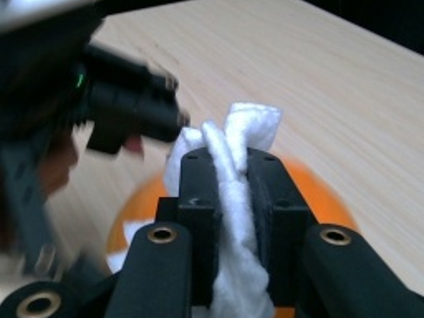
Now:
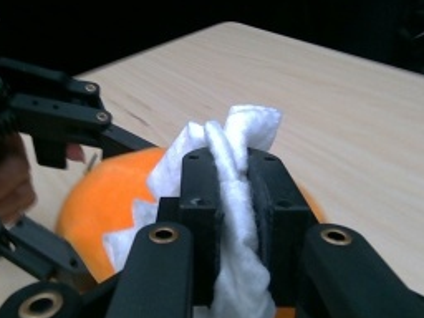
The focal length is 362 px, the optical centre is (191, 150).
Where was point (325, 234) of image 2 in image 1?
on the gripper
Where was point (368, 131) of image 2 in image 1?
[409, 126]
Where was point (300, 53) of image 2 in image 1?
[343, 33]
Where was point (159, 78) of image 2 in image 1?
[191, 33]
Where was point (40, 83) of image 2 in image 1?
moved
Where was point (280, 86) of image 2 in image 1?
[320, 64]
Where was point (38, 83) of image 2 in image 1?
moved
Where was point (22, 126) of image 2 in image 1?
moved
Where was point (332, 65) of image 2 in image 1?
[375, 51]
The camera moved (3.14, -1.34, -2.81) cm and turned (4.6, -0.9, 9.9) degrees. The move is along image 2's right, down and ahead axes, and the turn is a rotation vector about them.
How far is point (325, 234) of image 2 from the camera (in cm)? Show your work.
In image 1: it moves with the camera, so can't triangulate
Depth by eye ≈ 6.8 cm
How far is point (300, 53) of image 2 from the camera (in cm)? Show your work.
In image 1: (343, 33)
Lens distortion: small
With the camera's turn undone = (343, 33) rotated by (-4.6, 0.9, -9.9) degrees = (326, 39)
Parallax in x = 326 - 300 = 26 px
Pixels from centre = 326 - 191 = 135 px
Depth = (focal length · move right - pixels from centre · move ahead) / parallax = (362 · 3.14 - 135 · (-2.81)) / 26 = (1136.68 - (-379.35)) / 26 = 1516.03 / 26 = 58.3 cm
